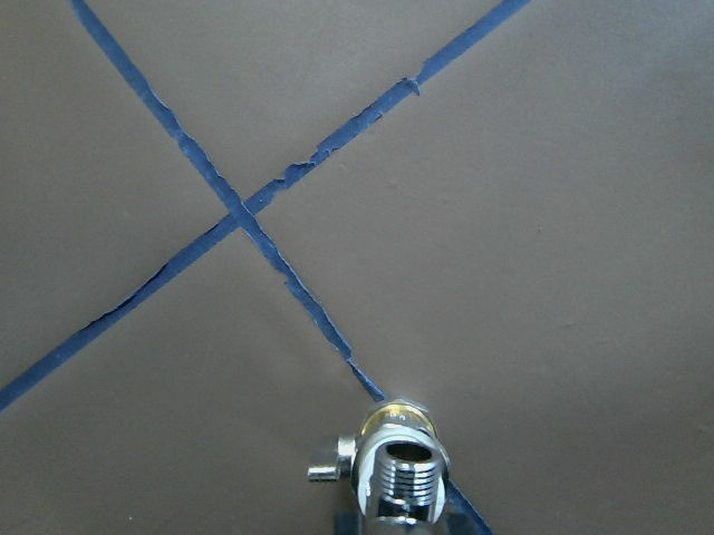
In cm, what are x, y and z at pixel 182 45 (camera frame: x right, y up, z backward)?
(-10.7, 13.4, -31.2)

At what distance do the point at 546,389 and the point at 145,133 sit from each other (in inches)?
10.93

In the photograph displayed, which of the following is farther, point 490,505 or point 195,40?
point 195,40

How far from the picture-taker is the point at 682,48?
0.300 m

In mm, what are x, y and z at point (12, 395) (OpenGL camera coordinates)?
(-203, -76, -302)

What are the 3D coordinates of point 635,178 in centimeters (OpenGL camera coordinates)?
(15.9, 5.0, -29.6)

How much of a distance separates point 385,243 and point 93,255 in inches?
6.81

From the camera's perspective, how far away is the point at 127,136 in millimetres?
309

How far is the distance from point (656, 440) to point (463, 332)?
0.122 metres

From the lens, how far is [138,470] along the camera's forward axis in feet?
0.972

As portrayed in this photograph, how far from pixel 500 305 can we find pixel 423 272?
0.156 ft

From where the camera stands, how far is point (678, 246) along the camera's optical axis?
0.293m

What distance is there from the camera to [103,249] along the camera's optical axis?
306 millimetres

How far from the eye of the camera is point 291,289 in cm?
30.0

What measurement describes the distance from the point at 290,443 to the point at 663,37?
0.320 m

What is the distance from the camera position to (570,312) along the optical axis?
29.3cm

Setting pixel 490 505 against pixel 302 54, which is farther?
pixel 302 54

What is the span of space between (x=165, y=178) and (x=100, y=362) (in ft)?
0.375

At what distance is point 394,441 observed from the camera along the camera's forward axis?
0.221m

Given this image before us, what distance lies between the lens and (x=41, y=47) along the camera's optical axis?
12.41 inches
